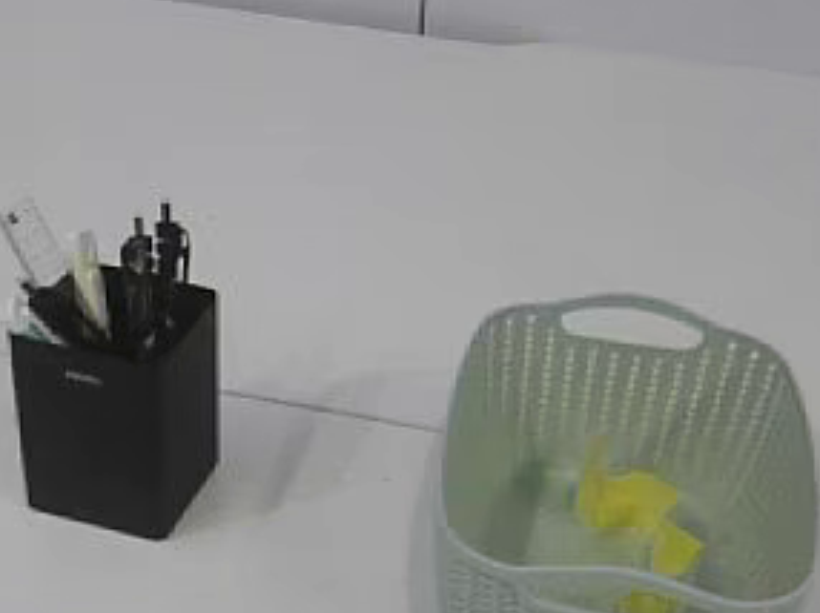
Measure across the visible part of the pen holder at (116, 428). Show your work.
Real size ≈ 9.4 cm
Opposite edges: (18, 411), (216, 411)
Size in the image = 216 - 18 = 198 px
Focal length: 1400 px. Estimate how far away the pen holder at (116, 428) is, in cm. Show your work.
Distance = focal length · real size / size in the image = 1400 · 9.4 / 198 = 66.5 cm
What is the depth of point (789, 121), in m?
1.099
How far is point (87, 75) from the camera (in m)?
1.110
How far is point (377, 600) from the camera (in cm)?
64.5
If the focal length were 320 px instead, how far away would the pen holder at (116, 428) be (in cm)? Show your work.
Distance = focal length · real size / size in the image = 320 · 9.4 / 198 = 15.2 cm
